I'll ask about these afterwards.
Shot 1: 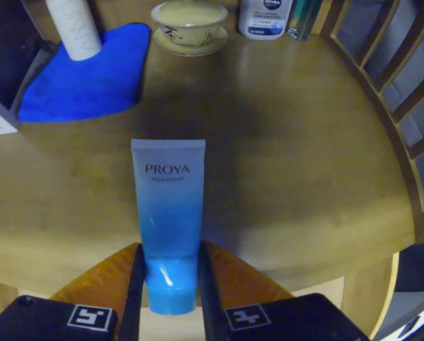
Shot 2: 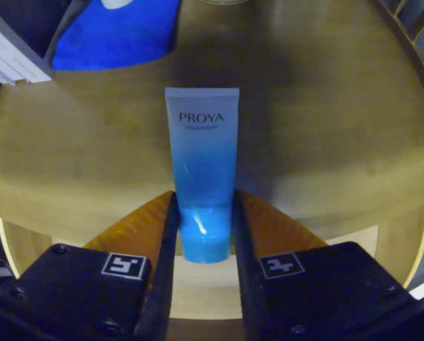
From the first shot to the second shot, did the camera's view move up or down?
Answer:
down
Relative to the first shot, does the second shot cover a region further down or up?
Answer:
down
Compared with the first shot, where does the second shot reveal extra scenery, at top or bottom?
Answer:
bottom
